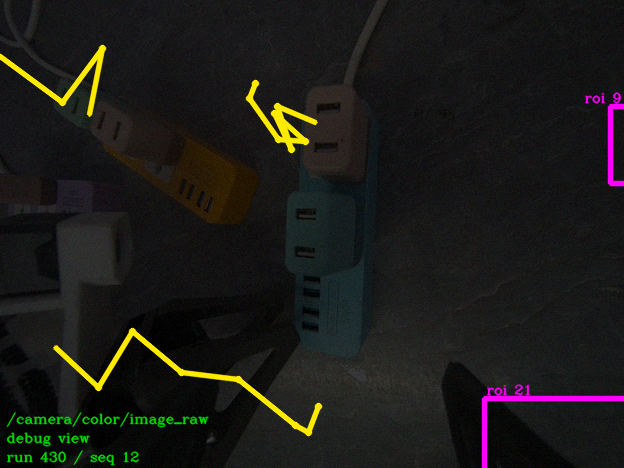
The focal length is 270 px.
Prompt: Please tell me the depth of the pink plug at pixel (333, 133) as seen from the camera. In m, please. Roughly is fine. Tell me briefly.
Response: Estimated at 0.13 metres.

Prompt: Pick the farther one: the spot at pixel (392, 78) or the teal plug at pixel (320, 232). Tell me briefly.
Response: The spot at pixel (392, 78) lies farther out.

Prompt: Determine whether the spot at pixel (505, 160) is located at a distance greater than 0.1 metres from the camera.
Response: yes

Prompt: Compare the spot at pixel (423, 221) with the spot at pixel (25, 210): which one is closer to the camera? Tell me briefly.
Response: The spot at pixel (423, 221) is closer.

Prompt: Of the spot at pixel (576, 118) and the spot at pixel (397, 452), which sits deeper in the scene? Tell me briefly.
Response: The spot at pixel (397, 452) sits farther back.

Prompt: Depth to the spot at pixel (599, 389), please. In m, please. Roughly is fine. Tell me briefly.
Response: Around 0.15 metres.

